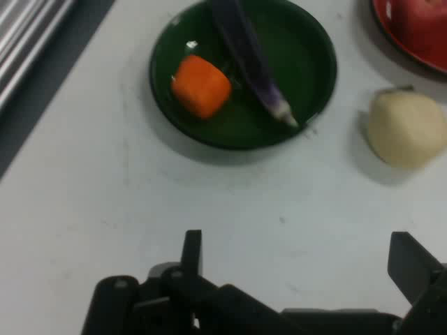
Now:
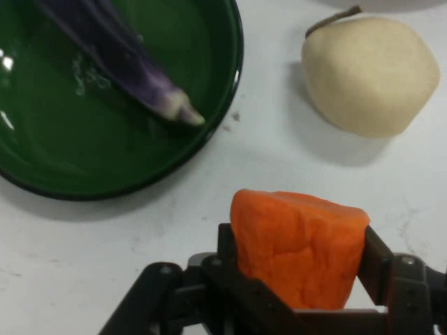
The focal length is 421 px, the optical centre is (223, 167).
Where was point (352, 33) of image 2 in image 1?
[406, 99]
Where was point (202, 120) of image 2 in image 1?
[296, 123]
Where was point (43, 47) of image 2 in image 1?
[206, 53]
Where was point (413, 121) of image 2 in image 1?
[429, 170]
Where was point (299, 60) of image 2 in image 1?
[367, 110]
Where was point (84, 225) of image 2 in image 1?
[199, 164]
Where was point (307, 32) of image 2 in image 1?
[377, 94]
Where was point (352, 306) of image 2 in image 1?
[355, 266]
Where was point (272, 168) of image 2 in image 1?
[329, 169]
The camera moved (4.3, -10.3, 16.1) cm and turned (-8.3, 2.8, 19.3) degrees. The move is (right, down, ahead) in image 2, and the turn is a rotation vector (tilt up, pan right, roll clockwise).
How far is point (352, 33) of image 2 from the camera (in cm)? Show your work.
In image 1: (406, 99)
Lens distortion: small
With the camera's turn undone = (406, 99) rotated by (8.3, -2.8, -19.3) degrees = (346, -18)
Shift in y = -18 - 33 = -51 px
Pixels from centre = -18 - 167 = -185 px
Depth = (focal length * move down - pixels from centre * move ahead) / shift = (421 * (-10.3) - (-185) * 16.1) / (-51) = (-4336.3 - (-2978.5)) / (-51) = -1357.8 / (-51) = 26.6 cm
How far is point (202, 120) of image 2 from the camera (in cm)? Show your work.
In image 1: (296, 123)
Lens distortion: small
With the camera's turn undone = (296, 123) rotated by (8.3, -2.8, -19.3) degrees = (248, 43)
Shift in y = 43 - 120 = -77 px
Pixels from centre = 43 - 167 = -124 px
Depth = (focal length * move down - pixels from centre * move ahead) / shift = (421 * (-10.3) - (-124) * 16.1) / (-77) = (-4336.3 - (-1996.4)) / (-77) = -2339.9 / (-77) = 30.4 cm
